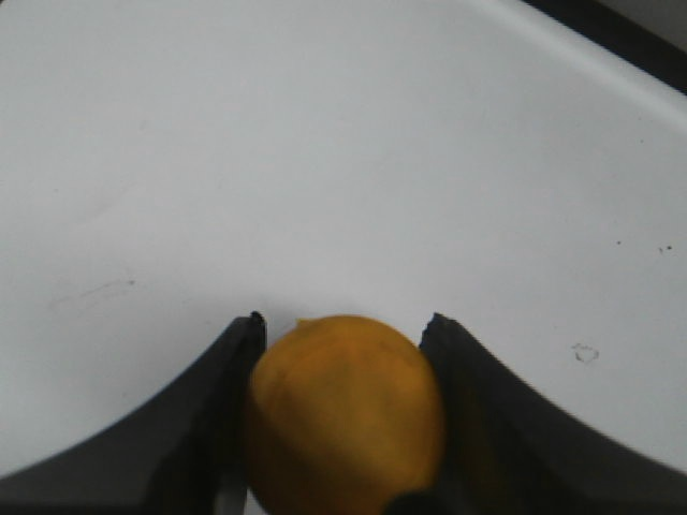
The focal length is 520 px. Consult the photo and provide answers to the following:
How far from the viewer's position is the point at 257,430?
0.10 meters

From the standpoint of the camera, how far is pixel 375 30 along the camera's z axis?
0.662ft

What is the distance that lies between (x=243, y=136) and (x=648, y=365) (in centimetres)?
16.2

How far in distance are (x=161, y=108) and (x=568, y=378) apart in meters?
0.17

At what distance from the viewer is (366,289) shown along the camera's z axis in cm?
17.6

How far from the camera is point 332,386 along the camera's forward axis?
100mm

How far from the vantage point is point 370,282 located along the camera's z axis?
0.18 meters

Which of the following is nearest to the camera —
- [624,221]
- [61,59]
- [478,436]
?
[478,436]

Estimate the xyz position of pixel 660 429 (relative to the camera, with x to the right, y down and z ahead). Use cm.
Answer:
(10.8, 6.7, 18.0)

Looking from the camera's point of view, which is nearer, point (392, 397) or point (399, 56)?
point (392, 397)

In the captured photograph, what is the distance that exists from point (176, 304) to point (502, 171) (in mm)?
124

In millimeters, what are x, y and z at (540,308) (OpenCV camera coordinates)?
(68, 26, 185)

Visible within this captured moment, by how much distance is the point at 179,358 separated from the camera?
161mm

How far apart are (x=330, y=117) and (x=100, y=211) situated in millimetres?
83

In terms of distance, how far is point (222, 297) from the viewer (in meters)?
0.17

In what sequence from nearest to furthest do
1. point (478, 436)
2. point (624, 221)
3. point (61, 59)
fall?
point (478, 436) → point (61, 59) → point (624, 221)

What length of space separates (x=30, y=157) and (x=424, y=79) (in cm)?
13.8

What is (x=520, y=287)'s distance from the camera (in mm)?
185

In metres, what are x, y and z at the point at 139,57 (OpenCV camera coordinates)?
(-0.071, -0.061, 0.183)

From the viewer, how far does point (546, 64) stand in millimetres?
211

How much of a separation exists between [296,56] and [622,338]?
0.15 m

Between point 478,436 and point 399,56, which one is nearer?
point 478,436

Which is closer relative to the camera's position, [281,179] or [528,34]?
[281,179]
